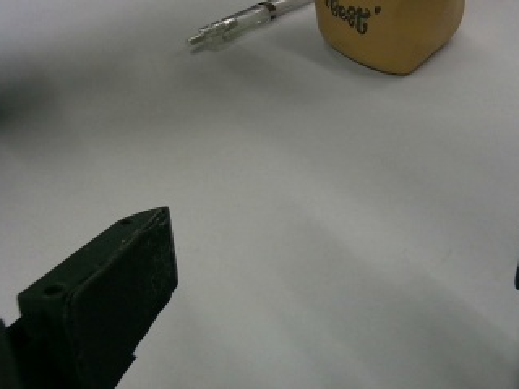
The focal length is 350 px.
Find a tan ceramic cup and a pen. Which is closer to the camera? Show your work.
Tan ceramic cup: pixel (388, 33), depth: about 17.8 cm
Pen: pixel (231, 28), depth: about 24.1 cm
Comparison: 17.8 < 24.1
Closer to the camera: tan ceramic cup
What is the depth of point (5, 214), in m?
0.183
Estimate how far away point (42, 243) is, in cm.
16.9
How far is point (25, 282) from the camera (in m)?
0.158
